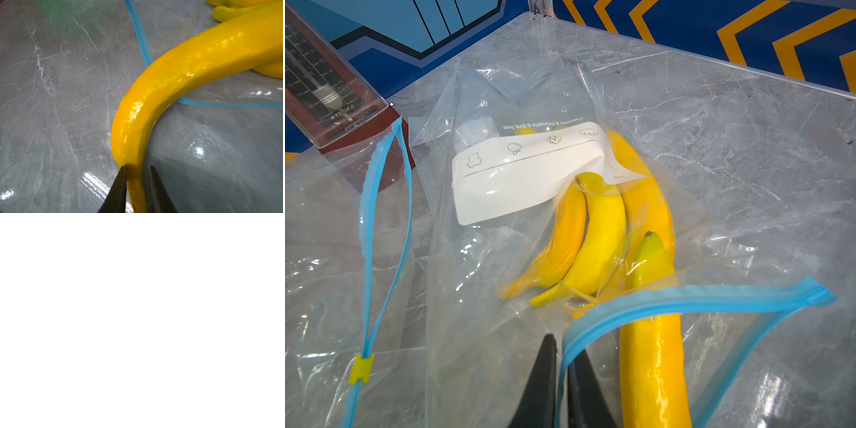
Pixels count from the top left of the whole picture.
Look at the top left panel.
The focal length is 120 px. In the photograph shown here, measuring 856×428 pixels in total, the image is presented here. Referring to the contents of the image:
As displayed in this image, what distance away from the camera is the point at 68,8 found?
0.266 meters

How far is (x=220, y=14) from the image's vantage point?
14.6 centimetres

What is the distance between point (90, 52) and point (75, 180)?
6.69 inches

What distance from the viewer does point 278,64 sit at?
0.099 m

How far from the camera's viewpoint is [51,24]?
259 millimetres

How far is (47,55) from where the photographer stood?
0.216 metres

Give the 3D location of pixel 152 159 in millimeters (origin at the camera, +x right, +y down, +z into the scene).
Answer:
(10, 46, 114)

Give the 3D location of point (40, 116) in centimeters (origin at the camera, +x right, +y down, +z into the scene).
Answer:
(-14.6, 1.3, 16.6)

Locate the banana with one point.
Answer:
[173,79]

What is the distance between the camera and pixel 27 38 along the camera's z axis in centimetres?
26.0

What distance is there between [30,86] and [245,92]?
300mm

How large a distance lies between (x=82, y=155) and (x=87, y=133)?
2.3cm

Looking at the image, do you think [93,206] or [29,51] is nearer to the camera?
[93,206]

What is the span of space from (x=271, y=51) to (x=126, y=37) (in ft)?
0.537

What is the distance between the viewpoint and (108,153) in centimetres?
12.6

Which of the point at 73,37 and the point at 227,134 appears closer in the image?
the point at 227,134

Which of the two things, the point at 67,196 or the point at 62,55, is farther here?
the point at 62,55

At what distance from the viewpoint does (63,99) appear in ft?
0.552
